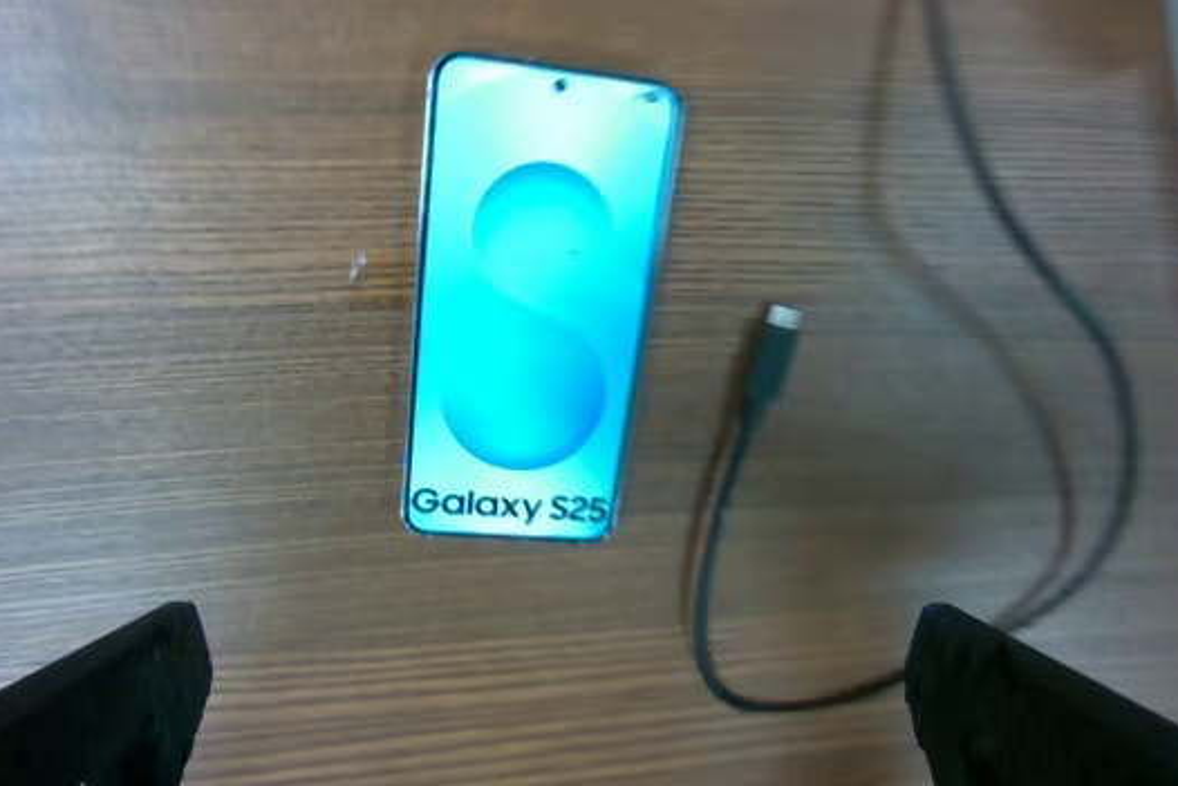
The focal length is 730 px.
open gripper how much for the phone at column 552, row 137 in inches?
3 in

